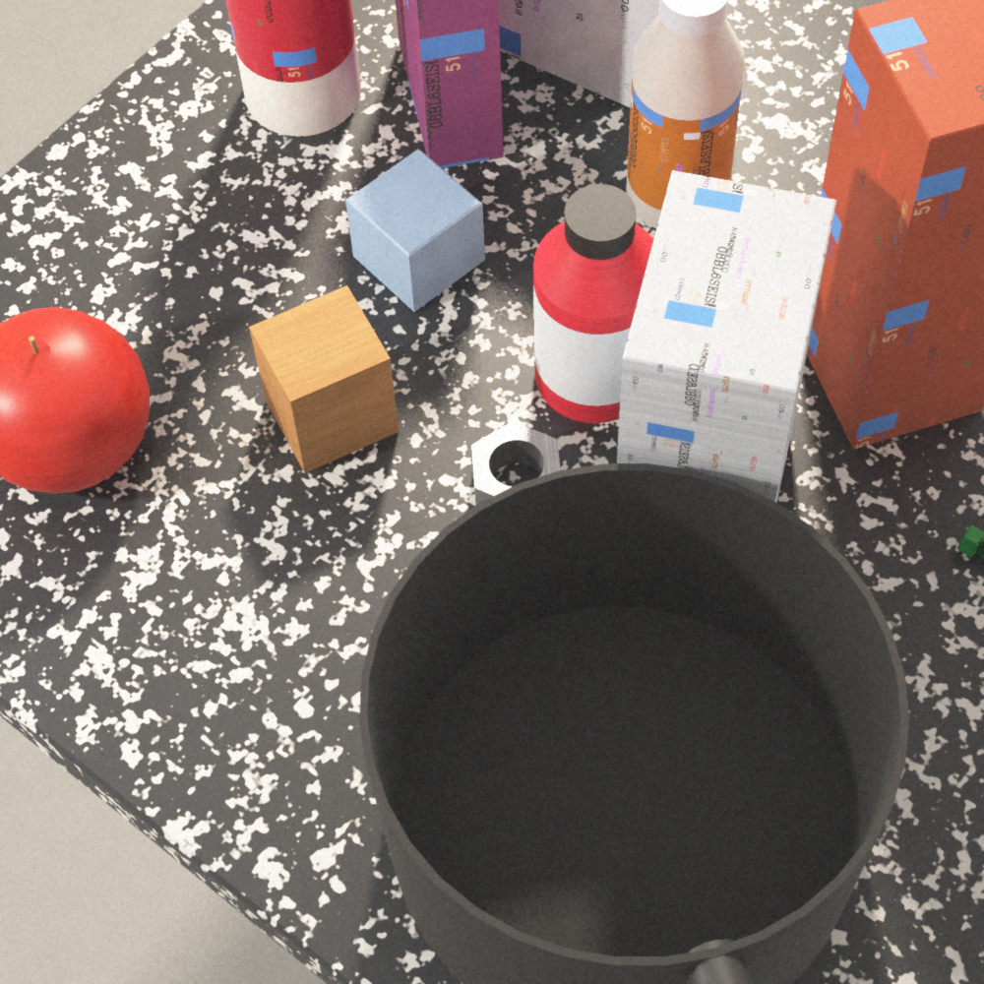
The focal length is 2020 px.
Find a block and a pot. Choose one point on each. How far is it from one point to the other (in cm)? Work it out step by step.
Block: pixel (326, 378), depth: about 87.7 cm
Pot: pixel (631, 732), depth: about 85.1 cm
Gap across the image: about 19.9 cm
Depth gap = 87.7 - 85.1 = 2.6 cm
Total distance = sqrt(gap across the image^2 + depth gap^2) = sqrt(19.9^2 + 2.6^2) = 20.1 cm
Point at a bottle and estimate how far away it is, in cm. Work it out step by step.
Location: (683, 100)
Edges: (631, 110), (737, 116)
Span in the image = sqrt((737 - 631)^2 + (116 - 110)^2) = 106 px
Actual span: about 4.9 cm
Depth = focal length * actual span / span in the image = 2020 * 4.9 / 106 = 93.4 cm
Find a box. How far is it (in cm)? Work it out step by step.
Location: (723, 330)
Edges: (692, 470), (748, 184)
Span in the image = sqrt((748 - 692)^2 + (470 - 184)^2) = 291 px
Actual span: about 11.3 cm
Depth = focal length * actual span / span in the image = 2020 * 11.3 / 291 = 78.4 cm
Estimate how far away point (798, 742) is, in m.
0.847
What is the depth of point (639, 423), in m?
0.777
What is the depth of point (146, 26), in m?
1.975
